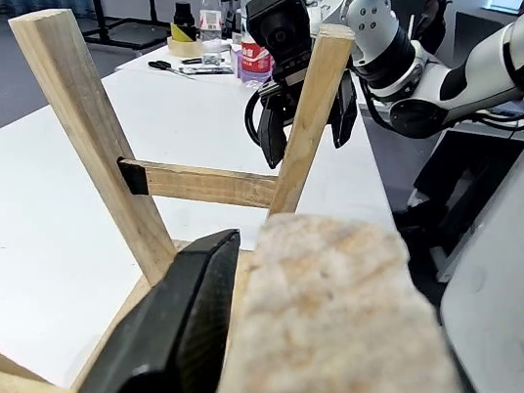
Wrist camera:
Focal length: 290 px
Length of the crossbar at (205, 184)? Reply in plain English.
The true length of the crossbar at (205, 184), not its pixel size, is 4.0 inches.

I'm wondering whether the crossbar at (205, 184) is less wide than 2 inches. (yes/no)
yes

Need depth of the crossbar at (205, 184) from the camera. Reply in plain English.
Measured from the camera, the crossbar at (205, 184) is 7.9 inches away.

